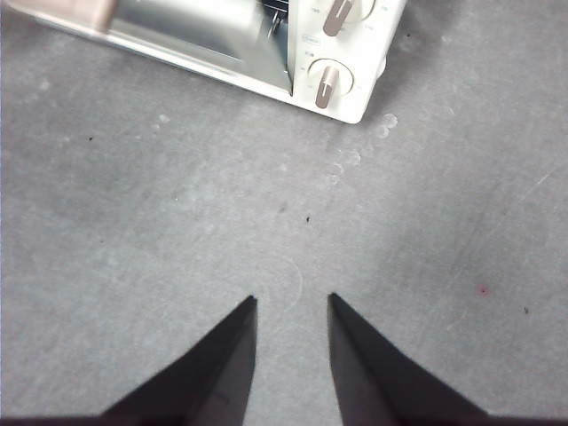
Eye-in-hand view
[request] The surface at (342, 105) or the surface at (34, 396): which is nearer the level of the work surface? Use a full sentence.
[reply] Of the surface at (342, 105) and the surface at (34, 396), the surface at (34, 396) is lower.
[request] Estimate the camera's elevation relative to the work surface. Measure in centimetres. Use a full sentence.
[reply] The camera is 33.4 cm above the work surface.
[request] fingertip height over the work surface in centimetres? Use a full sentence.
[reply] To bring its tips level with the work surface, the hand must descend 20.9 cm.
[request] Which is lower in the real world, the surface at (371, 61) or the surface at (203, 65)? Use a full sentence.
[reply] The one that's lower is the surface at (203, 65).
